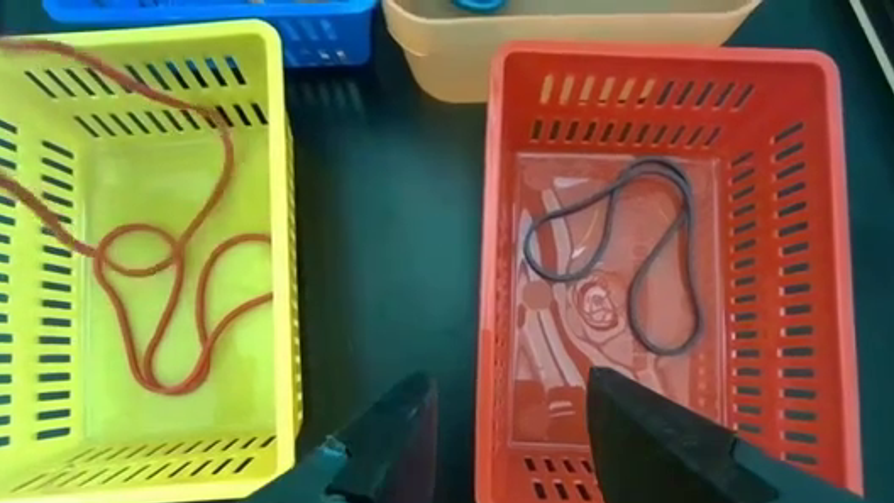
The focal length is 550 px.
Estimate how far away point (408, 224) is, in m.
0.231
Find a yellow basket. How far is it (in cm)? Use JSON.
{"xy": [44, 434], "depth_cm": 20.2}
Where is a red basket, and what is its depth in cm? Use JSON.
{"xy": [730, 110], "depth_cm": 20.2}
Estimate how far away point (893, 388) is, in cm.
22.1
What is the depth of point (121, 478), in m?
0.175
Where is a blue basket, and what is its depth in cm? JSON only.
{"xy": [324, 27], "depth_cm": 19.3}
